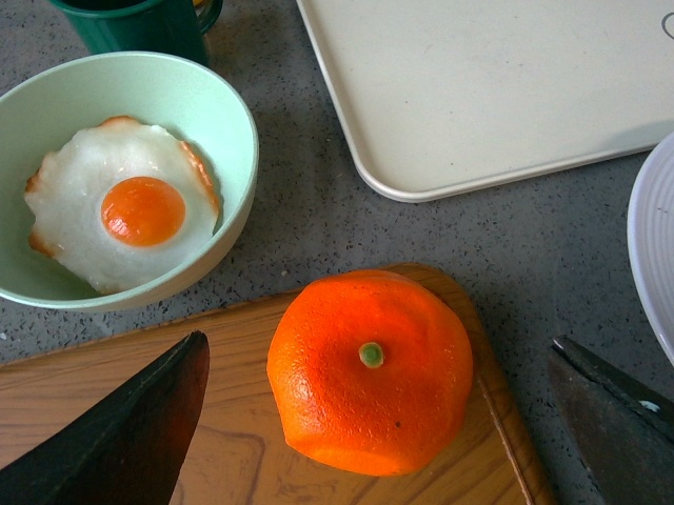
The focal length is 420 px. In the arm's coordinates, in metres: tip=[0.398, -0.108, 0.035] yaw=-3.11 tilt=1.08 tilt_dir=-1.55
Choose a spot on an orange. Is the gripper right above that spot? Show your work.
Orange: pixel (369, 368)
Where the gripper would land: (360, 382)
Error right in the image ≈ 0.002 m
Error up in the image ≈ 0.004 m
Image right, in the arm's axes = (cos(yaw), sin(yaw)) = (cos(-3.11), sin(-3.11)) = (-1.000, -0.032)
Image up, in the arm's axes = (-sin(yaw), cos(yaw)) = (0.032, -1.000)
Move = error right × image right + error up × image up = 0.002 × (-1.000, -0.032) + 0.004 × (0.032, -1.000) = (-0.002, -0.004) m
Target = tip + move = (0.398, -0.108) + (-0.002, -0.004) = (0.396, -0.112) m
Distance to move = √((-0.002)² + (-0.004)²) = 0.004 m
Lined up (within 0.02 m)? 0.004 < 0.02, so yes
